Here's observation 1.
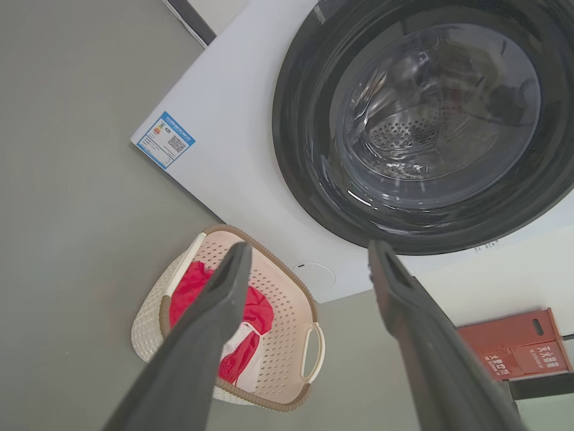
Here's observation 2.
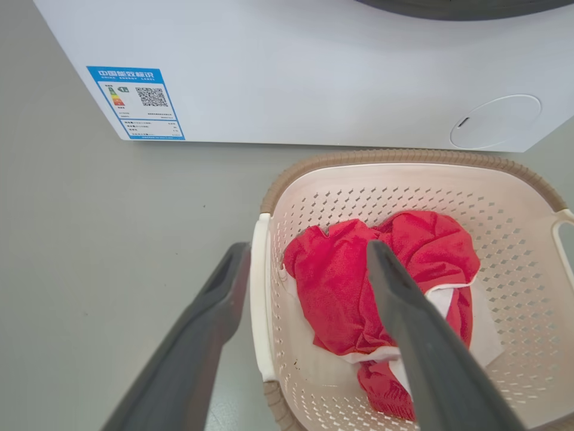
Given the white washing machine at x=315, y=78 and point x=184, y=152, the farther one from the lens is point x=184, y=152.
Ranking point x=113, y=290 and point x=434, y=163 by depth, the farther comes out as point x=113, y=290.
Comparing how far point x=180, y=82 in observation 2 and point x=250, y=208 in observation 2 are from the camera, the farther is point x=250, y=208 in observation 2.
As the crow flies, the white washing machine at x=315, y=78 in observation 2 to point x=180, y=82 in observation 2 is 13.8cm.
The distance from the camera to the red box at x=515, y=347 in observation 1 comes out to 141.7cm.
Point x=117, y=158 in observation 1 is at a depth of 58.2cm.
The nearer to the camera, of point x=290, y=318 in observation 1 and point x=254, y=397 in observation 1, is point x=254, y=397 in observation 1.
